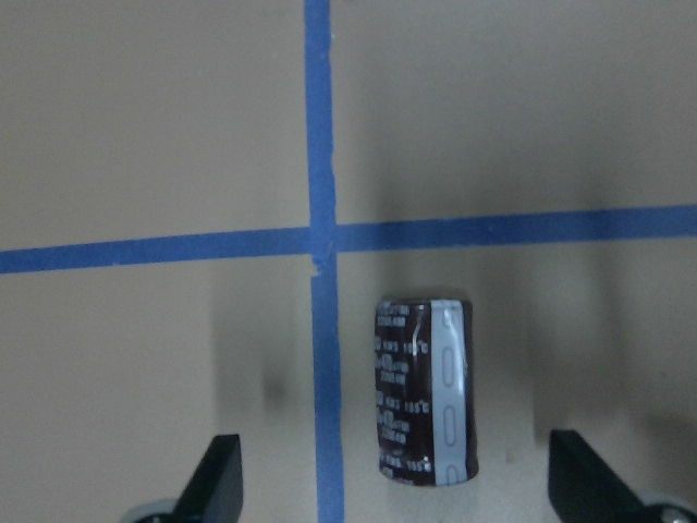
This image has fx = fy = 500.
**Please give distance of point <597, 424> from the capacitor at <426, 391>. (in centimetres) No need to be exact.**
Estimated: 6 cm.

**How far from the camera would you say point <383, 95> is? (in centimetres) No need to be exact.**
It's roughly 18 cm from the lens.

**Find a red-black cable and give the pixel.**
I don't see a red-black cable.

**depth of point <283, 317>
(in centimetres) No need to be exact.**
That's 18 cm.

